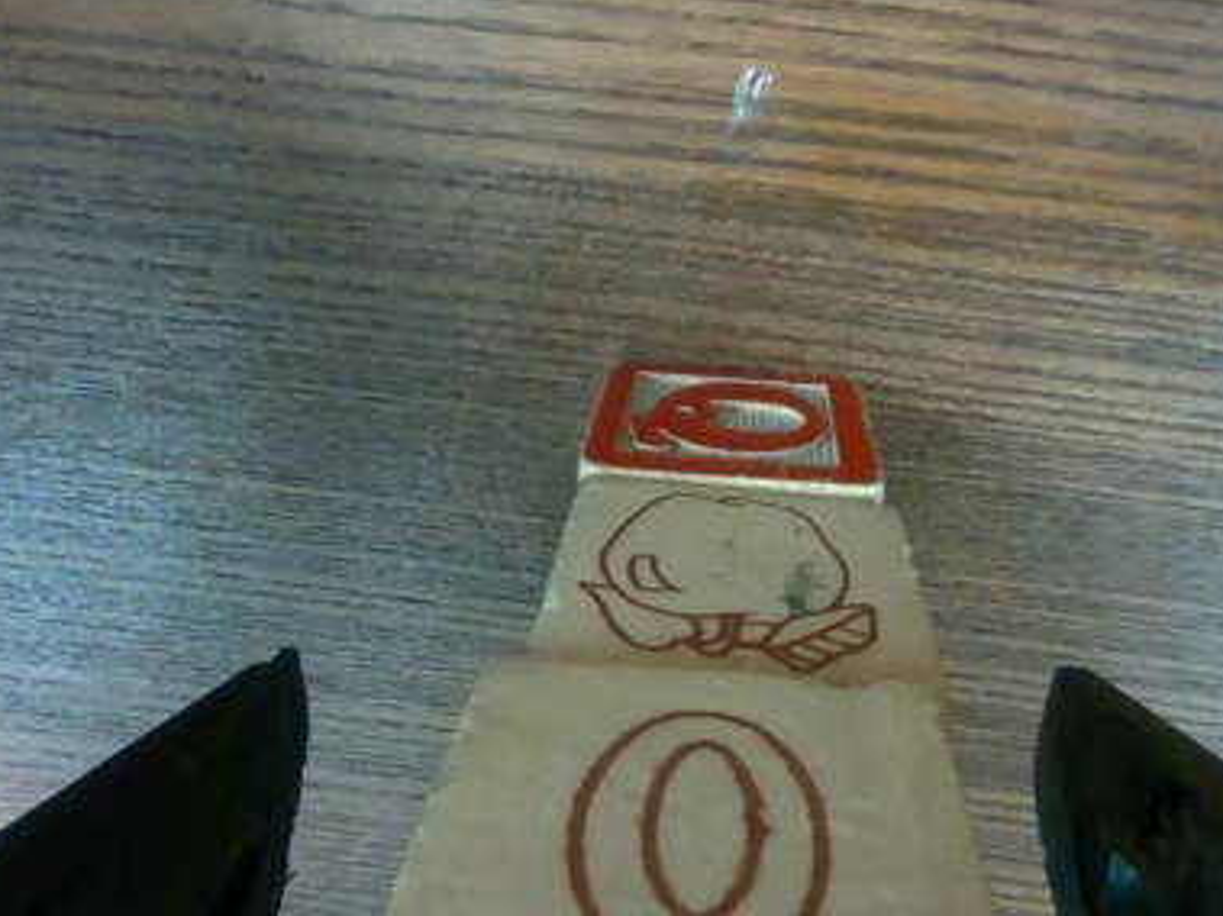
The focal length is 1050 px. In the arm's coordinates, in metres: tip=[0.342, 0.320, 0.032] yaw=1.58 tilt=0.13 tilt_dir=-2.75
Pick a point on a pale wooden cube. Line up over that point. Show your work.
Pale wooden cube: at (656, 791)
Spot straight below the gripper: (688, 506)
Error right in the image ≈ 0.001 m
Error up in the image ≈ 0.021 m, ignoring height (the point only appears below the landing spot because of the viewpoint)
Image right, in the arm's axes = (cos(yaw), sin(yaw)) = (cos(1.58), sin(1.58)) = (-0.009, 1.000)
Image up, in the arm's axes = (-sin(yaw), cos(yaw)) = (-1.000, -0.009)
Move = error right × image right + error up × image up = 0.001 × (-0.009, 1.000) + 0.021 × (-1.000, -0.009) = (-0.021, 0.001) m
Goal = tip + move = (0.342, 0.320) + (-0.021, 0.001) = (0.321, 0.321) m
Length of the move = √((-0.021)² + 0.001²) = 0.021 m
Lined up before the move (within 0.02 m)? 0.021 ≥ 0.02, so no
